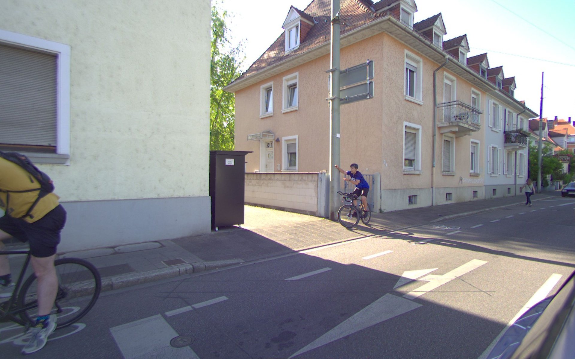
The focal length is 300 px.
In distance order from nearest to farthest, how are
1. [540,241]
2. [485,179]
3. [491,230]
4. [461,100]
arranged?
[540,241]
[491,230]
[461,100]
[485,179]

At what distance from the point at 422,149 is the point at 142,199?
1267cm

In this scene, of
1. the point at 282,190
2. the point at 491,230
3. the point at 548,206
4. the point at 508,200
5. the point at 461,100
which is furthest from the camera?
the point at 508,200

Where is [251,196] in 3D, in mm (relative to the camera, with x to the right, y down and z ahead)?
(-1461, 858, 13307)

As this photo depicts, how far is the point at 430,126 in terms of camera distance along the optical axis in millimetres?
14805

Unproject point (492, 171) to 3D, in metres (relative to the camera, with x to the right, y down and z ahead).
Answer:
(14.92, -0.30, 21.22)

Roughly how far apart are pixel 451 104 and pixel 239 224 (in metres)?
14.8

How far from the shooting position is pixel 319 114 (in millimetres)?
14775

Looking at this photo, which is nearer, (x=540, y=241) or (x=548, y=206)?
(x=540, y=241)

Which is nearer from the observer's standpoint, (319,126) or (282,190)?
(282,190)

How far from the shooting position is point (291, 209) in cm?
1116

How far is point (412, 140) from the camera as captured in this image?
14.1m

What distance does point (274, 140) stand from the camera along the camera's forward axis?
17.6 meters

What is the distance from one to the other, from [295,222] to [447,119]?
1100 centimetres

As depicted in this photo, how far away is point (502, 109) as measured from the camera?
22.3 meters

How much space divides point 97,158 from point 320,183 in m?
6.50

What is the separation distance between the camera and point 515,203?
17531 millimetres

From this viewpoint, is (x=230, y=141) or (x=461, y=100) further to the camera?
(x=230, y=141)

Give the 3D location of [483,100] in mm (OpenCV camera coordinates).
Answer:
(13257, -4830, 19728)

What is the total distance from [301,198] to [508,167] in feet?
70.3

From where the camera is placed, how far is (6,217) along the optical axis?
259cm

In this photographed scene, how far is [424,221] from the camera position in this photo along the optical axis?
10.3 m

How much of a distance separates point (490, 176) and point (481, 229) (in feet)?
49.2
